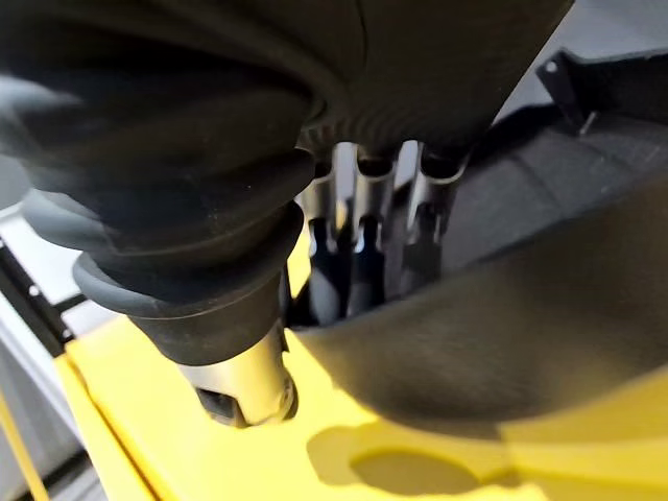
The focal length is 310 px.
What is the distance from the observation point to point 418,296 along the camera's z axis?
0.09 meters

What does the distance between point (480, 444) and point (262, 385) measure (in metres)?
0.07

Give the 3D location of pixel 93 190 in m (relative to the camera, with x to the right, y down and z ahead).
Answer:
(-0.036, -0.011, 0.050)

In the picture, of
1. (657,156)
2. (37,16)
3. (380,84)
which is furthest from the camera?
(657,156)

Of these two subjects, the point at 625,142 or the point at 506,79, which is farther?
the point at 625,142

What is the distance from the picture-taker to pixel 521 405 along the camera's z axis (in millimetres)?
96

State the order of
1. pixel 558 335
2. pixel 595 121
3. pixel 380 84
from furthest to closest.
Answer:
pixel 595 121
pixel 558 335
pixel 380 84

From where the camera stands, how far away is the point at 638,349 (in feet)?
0.27

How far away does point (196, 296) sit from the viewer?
2.45 inches

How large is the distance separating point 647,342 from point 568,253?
0.03 m

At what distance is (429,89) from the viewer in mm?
66

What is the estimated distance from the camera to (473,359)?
93 millimetres

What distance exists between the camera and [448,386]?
0.323ft

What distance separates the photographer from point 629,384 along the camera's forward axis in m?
0.09

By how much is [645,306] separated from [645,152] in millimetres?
176

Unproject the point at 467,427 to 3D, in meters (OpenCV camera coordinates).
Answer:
(0.046, 0.054, 0.103)

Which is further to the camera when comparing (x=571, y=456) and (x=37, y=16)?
(x=571, y=456)

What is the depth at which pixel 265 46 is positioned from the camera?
4.6cm

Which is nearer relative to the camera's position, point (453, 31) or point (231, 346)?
point (453, 31)

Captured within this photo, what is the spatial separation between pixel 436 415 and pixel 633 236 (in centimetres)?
7.5

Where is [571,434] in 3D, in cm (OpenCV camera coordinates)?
(7.2, 5.0, 9.1)

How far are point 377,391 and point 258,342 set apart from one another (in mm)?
47
